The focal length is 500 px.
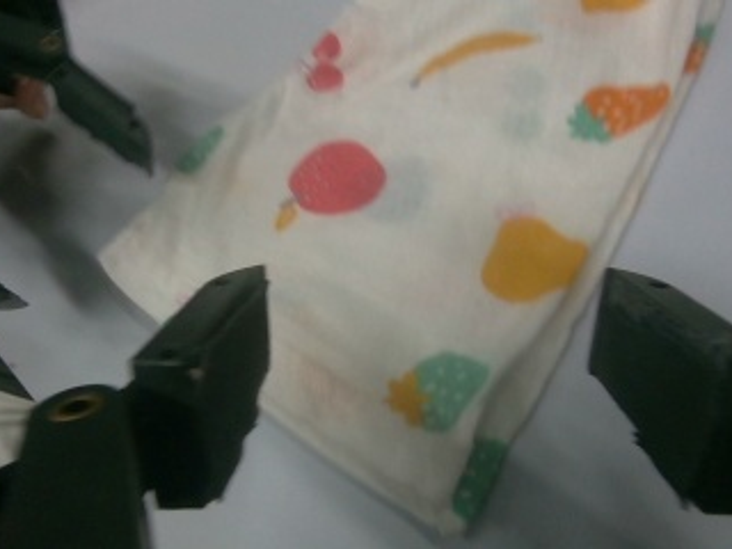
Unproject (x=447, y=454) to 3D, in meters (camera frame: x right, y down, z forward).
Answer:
(0.022, 0.048, 0.131)

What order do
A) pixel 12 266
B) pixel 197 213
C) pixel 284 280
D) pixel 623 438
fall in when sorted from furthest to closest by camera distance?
pixel 12 266 > pixel 197 213 > pixel 284 280 > pixel 623 438

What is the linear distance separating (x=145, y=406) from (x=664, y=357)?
0.247 ft

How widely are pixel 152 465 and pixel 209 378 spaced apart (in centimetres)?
1.5

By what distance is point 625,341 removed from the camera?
0.277ft

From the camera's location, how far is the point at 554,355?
134mm

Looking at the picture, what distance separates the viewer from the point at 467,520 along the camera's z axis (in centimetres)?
12.2

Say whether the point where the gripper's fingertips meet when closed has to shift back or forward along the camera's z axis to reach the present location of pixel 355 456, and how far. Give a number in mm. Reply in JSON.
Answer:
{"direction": "forward", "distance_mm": 26}

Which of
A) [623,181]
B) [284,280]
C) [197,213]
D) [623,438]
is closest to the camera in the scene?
[623,438]

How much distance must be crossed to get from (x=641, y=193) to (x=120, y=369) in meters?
0.183

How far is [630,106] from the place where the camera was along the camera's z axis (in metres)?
0.159

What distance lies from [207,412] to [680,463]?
0.222ft

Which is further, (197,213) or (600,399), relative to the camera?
(197,213)

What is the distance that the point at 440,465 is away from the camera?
0.130m

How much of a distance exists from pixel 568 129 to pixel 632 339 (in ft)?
0.346

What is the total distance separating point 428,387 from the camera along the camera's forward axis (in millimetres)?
140

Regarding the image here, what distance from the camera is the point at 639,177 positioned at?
0.150 m

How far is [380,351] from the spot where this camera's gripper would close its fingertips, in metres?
0.043

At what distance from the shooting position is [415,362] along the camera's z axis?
0.145 metres

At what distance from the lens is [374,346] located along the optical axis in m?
0.152

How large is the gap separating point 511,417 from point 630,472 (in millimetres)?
30

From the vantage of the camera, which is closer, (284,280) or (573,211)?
(573,211)

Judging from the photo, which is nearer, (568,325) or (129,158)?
(568,325)

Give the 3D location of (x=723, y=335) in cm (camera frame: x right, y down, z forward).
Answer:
(5.0, 0.8, 6.7)

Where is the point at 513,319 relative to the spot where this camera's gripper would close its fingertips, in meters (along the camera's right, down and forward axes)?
(0.030, 0.007, 0.030)

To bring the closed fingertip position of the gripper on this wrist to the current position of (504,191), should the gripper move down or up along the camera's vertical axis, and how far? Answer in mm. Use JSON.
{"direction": "up", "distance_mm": 34}

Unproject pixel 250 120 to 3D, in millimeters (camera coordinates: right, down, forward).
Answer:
(-50, -68, 219)
